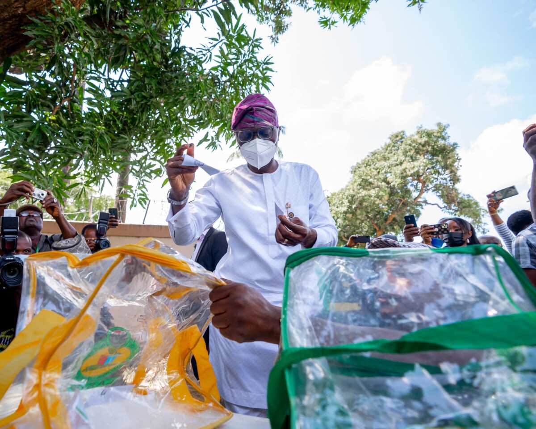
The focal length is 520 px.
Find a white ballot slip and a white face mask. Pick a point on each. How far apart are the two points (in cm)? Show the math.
White ballot slip: pixel (198, 163), depth ≈ 179.7 cm
White face mask: pixel (258, 152), depth ≈ 194.4 cm
Offset in the image plane ≈ 21.5 cm
Depth offset = 194.4 - 179.7 = 14.7 cm
Distance = √(offset in the image plane² + depth offset²) = √(21.5² + 14.7²) = 26.0 cm
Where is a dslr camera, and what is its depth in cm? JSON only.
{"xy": [102, 232], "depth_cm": 288.3}
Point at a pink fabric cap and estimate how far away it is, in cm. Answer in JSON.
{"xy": [254, 112], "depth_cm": 196.8}
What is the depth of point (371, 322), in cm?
97.5
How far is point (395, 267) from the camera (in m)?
1.05
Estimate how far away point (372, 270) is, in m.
1.06
